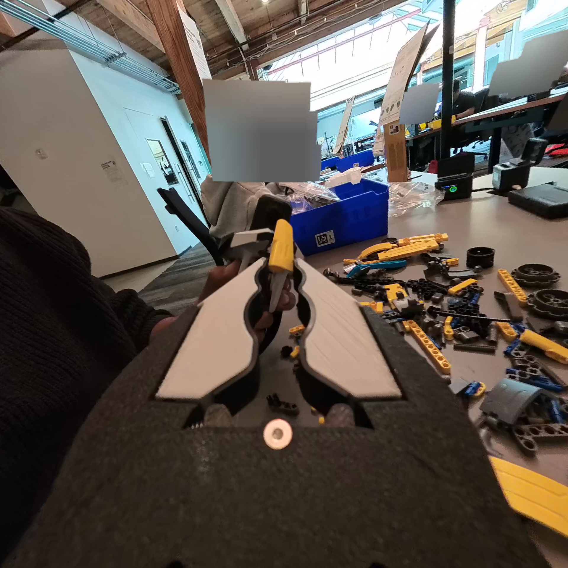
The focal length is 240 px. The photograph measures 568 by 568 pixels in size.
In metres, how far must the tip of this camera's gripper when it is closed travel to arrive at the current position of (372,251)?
0.32

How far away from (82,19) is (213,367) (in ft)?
17.86

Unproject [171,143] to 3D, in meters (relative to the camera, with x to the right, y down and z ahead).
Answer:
(-2.270, -2.823, 4.792)

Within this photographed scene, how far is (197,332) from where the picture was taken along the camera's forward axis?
83mm

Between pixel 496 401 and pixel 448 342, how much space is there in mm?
75

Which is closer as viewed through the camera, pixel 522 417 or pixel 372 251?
pixel 522 417

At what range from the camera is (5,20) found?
108.56 inches

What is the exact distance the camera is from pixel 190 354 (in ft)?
0.25

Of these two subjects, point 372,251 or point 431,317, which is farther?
point 372,251

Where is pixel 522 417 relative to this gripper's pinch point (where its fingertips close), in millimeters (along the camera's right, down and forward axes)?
(164, 106, 11)

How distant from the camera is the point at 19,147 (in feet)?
11.02

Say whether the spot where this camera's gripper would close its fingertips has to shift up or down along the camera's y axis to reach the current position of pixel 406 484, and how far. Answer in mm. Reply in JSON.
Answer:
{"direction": "down", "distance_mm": 52}

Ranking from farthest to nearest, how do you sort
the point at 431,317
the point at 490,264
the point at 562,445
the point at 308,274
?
the point at 490,264
the point at 431,317
the point at 562,445
the point at 308,274

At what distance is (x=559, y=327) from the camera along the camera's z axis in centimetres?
20.6

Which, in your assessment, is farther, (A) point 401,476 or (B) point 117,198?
(B) point 117,198

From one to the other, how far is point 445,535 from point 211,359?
0.205 feet

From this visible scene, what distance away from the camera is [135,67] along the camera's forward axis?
3933 mm

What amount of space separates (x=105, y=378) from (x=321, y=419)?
0.787 ft

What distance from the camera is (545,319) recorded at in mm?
231

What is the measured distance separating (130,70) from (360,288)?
224.31 inches

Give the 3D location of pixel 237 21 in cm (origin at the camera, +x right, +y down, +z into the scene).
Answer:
(-79.2, -448.7, 407.7)

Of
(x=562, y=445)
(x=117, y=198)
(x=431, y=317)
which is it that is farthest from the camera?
(x=117, y=198)

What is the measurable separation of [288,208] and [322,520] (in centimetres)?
29.1

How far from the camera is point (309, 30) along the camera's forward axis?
475.0 cm

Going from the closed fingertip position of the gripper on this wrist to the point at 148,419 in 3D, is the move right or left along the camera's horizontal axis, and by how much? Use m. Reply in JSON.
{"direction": "left", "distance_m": 0.033}

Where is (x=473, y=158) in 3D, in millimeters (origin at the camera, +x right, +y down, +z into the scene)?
(454, -301, 571)

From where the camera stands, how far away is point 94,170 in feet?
11.68
